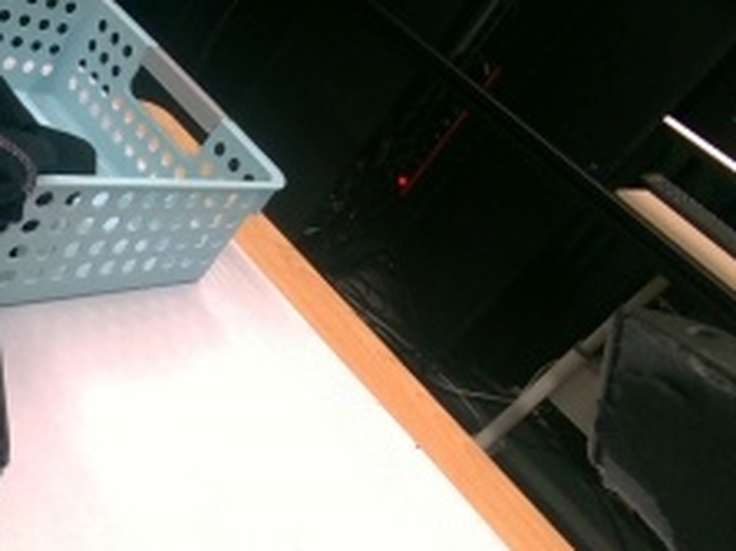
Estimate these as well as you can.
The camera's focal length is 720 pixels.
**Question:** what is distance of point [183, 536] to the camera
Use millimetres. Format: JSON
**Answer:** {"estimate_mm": 286}

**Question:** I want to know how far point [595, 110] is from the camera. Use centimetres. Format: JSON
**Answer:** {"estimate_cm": 168.0}

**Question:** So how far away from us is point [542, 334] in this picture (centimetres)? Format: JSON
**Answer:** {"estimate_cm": 173.3}

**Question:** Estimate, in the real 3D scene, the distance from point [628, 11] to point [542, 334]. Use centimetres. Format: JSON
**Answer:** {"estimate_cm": 74.4}

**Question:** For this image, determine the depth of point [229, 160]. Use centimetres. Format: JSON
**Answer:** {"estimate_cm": 42.3}

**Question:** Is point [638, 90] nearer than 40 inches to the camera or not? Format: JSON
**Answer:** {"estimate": false}

